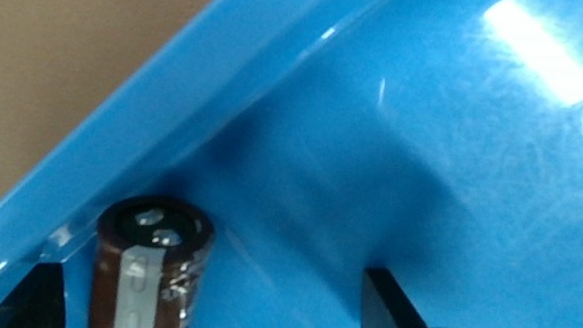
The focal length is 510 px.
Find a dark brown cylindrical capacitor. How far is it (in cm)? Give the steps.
Pixel: (155, 238)
Endpoints: (92, 300), (190, 309)
Size in the image = sqrt((190 - 92)**2 + (309 - 300)**2) = 98 px
True size ~ 2.4 cm
Distance from the camera = focal length * true size / size in the image = 510 * 2.4 / 98 = 12.5 cm
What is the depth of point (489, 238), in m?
0.130
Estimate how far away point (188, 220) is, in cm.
13.3
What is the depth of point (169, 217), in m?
0.133
